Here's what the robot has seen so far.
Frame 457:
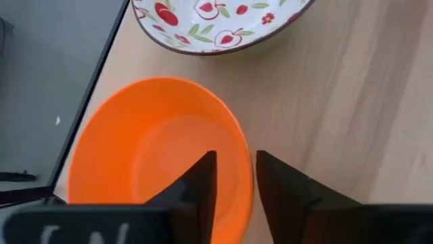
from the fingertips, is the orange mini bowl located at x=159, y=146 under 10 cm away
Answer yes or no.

yes

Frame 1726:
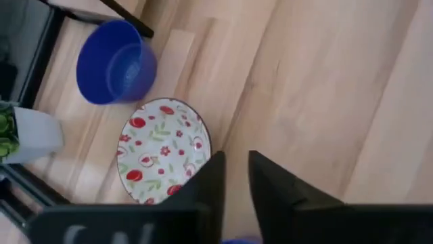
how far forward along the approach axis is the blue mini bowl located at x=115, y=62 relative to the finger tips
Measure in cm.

25

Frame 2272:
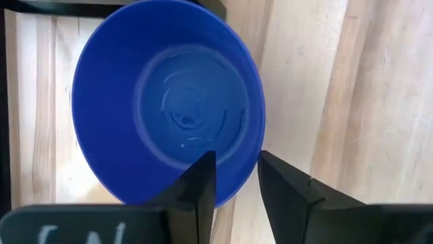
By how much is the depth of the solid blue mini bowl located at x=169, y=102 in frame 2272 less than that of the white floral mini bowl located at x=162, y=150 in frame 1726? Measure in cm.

13

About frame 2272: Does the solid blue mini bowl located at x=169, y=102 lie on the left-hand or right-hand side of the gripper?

left

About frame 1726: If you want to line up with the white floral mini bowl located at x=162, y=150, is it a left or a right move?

left

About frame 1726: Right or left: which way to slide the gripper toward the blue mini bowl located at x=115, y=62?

left

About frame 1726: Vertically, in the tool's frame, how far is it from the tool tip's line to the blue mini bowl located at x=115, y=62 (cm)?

up: 3

